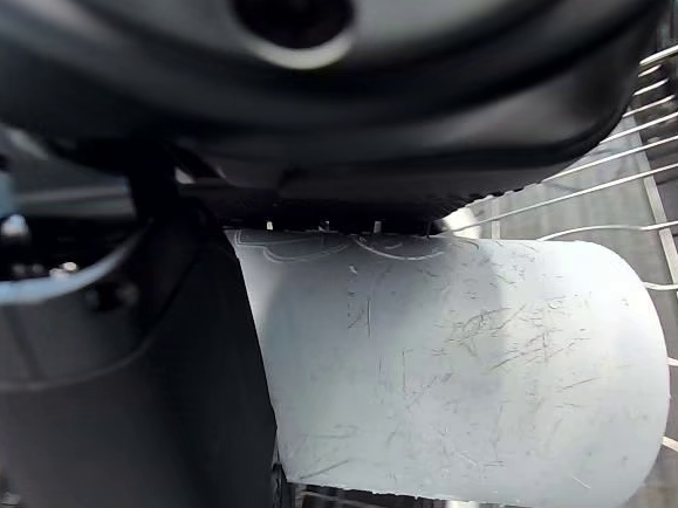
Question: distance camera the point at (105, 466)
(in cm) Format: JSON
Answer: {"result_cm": 4.8}

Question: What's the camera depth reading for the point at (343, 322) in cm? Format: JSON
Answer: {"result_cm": 8.2}

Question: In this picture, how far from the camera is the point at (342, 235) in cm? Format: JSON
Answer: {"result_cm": 9.1}

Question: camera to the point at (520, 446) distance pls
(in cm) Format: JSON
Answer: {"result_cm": 7.6}

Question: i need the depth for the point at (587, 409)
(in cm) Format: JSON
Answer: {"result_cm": 7.8}

